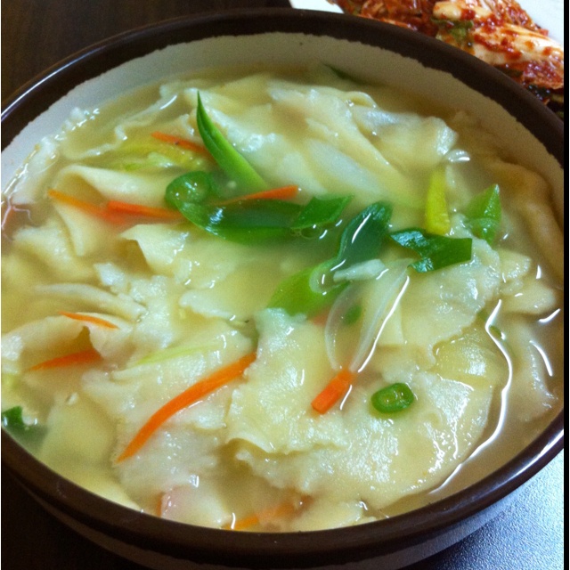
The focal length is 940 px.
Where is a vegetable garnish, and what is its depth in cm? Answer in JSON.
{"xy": [253, 214], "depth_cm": 30.2}
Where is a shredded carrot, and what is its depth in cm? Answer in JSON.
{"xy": [186, 402], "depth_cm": 25.9}
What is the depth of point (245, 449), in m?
0.252
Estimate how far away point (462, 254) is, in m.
0.282
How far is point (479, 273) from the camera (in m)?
0.283
